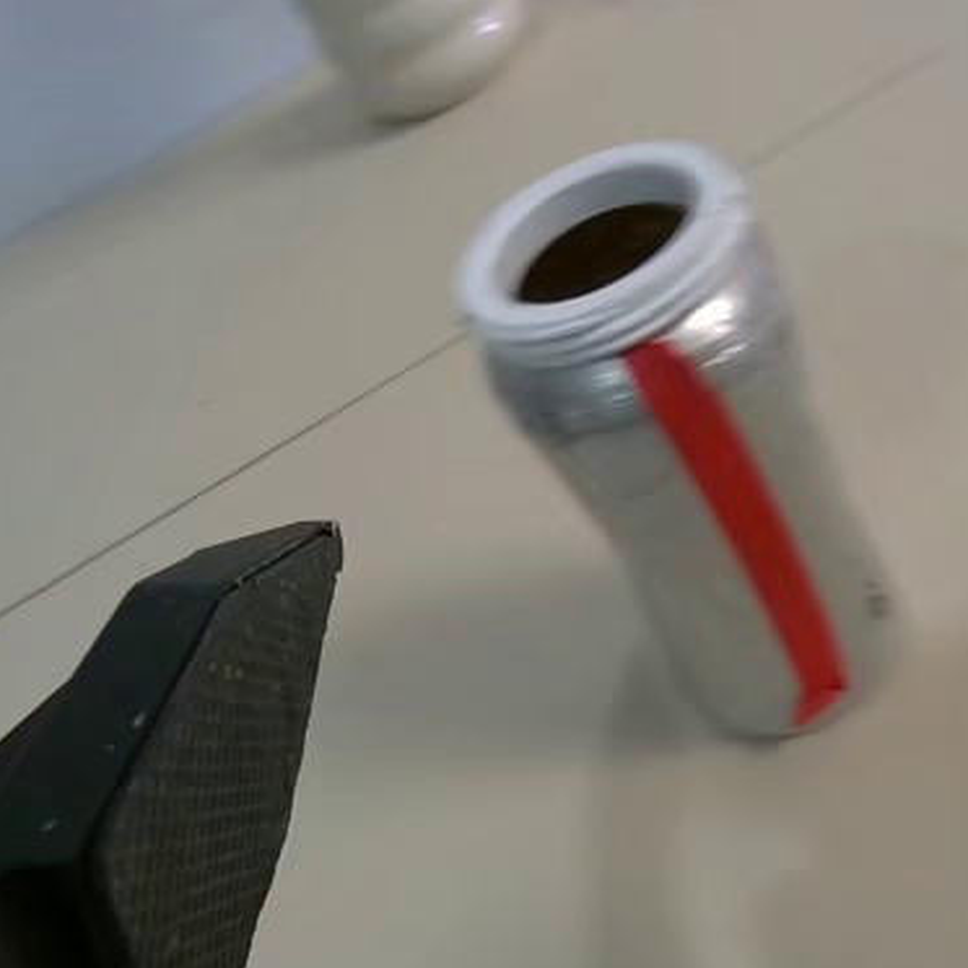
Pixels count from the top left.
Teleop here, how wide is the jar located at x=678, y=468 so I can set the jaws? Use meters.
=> Roughly 0.042m.
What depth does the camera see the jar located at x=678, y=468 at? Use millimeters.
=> Roughly 159mm.
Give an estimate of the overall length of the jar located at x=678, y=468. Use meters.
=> Roughly 0.114m.
